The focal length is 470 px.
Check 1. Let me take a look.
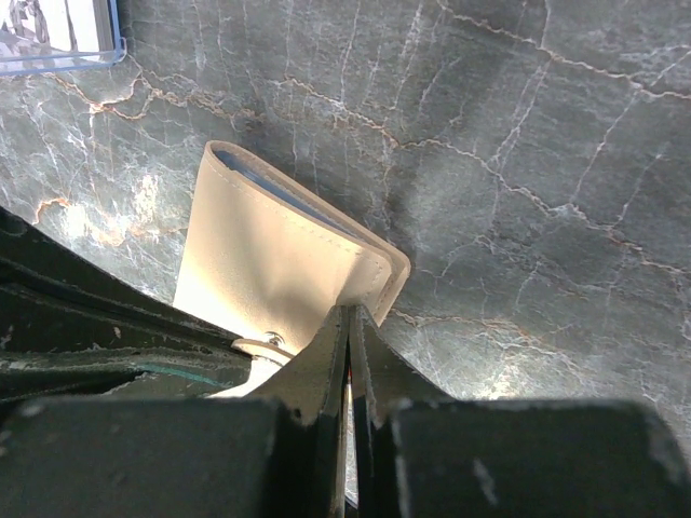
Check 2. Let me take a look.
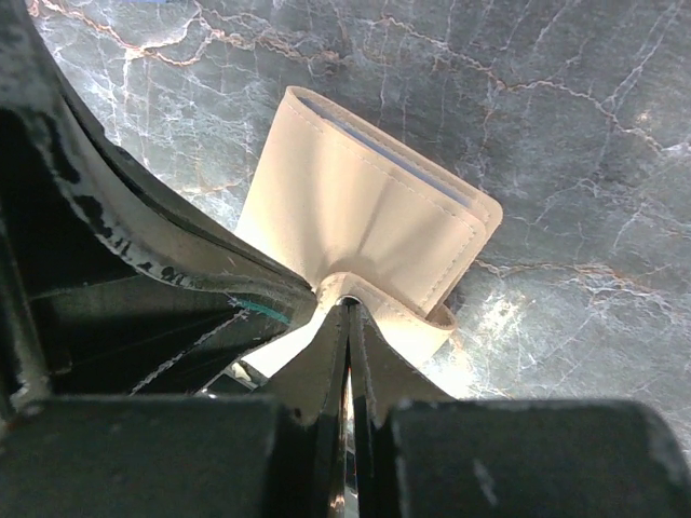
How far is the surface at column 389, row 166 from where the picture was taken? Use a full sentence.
In this image, the depth of the surface at column 389, row 166 is roughly 5.3 inches.
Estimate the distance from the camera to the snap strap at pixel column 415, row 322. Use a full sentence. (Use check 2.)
The photo places the snap strap at pixel column 415, row 322 at a depth of 5.8 inches.
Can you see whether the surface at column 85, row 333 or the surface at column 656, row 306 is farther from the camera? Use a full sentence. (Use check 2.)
Between the surface at column 85, row 333 and the surface at column 656, row 306, the object deeper in the scene is the surface at column 656, row 306.
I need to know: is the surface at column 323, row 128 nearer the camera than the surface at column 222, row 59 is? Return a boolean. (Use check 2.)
True
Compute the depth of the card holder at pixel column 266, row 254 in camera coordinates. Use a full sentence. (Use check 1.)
From the lens, the card holder at pixel column 266, row 254 is about 6.0 inches away.
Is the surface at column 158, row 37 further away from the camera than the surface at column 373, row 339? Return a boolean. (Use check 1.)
True
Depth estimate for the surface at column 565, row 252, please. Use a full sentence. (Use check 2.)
The z-distance from the camera to the surface at column 565, row 252 is 5.5 inches.
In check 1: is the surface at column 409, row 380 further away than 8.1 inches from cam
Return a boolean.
False
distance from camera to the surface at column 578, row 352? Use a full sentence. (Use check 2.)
The range from the camera to the surface at column 578, row 352 is 5.9 inches.
